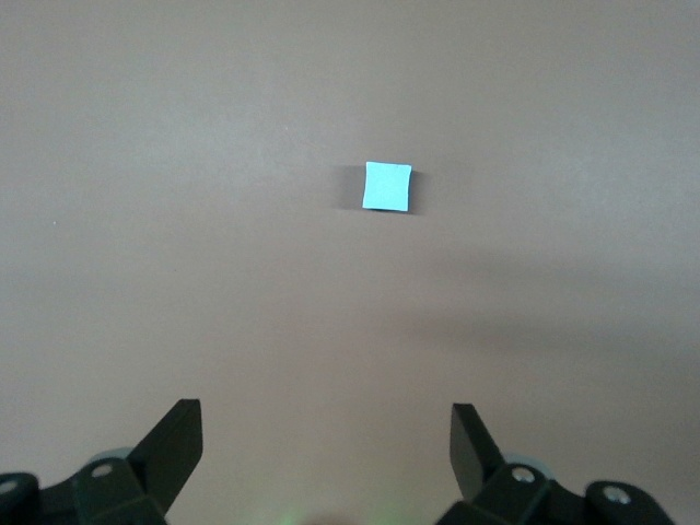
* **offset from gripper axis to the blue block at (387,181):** 2.1 in right, then 5.5 in up
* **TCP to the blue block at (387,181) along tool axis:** 15.7 in
